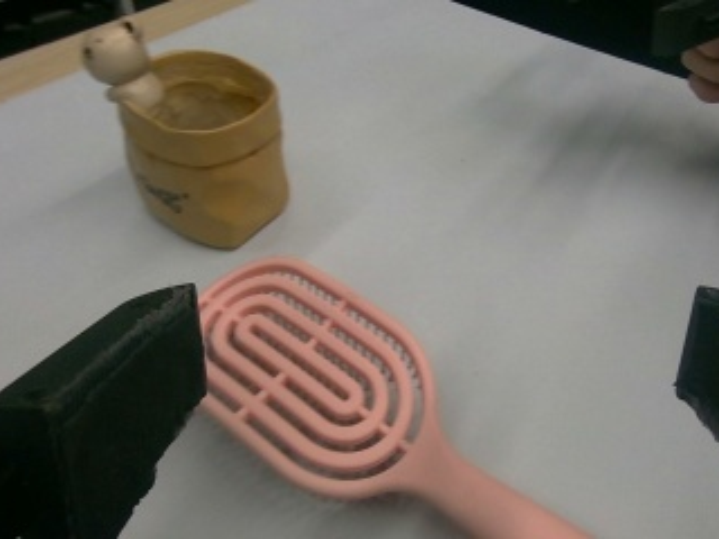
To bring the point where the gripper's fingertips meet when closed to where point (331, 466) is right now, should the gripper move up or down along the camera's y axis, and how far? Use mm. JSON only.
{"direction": "down", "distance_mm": 62}

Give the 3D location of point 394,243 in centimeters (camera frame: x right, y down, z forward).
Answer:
(2.1, -1.5, 28.8)

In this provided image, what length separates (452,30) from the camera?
1.593 ft

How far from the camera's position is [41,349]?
23.6 centimetres

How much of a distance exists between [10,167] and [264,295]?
0.216m

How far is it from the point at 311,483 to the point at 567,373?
5.40 inches

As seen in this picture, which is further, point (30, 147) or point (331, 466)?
point (30, 147)

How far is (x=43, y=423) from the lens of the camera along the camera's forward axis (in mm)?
55

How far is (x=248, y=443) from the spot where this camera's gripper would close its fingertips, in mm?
104

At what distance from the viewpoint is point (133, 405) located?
68 millimetres

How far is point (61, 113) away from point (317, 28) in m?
0.238

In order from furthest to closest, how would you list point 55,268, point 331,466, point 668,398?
point 55,268 → point 668,398 → point 331,466

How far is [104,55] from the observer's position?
0.219 meters

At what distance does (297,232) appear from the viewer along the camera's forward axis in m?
0.290

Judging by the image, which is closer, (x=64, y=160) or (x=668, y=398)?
(x=668, y=398)

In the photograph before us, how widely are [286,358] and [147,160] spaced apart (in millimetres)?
120

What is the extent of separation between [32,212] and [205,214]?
117 mm

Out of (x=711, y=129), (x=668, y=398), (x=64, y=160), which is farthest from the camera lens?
(x=711, y=129)

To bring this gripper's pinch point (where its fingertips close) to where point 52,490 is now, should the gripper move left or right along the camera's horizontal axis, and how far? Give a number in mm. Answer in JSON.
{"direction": "left", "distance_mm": 52}

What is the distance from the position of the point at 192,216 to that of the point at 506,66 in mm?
331

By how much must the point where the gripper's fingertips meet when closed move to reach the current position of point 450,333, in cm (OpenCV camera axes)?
(2.8, 2.5, 13.5)

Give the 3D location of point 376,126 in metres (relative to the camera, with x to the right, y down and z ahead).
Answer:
(0.013, -0.107, 0.366)

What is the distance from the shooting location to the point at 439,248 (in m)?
0.287

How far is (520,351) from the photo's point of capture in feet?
0.795

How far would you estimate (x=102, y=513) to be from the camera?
0.205 feet

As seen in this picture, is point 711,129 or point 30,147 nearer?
point 30,147

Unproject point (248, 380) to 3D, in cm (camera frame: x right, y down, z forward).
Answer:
(-4.3, 4.3, 19.3)
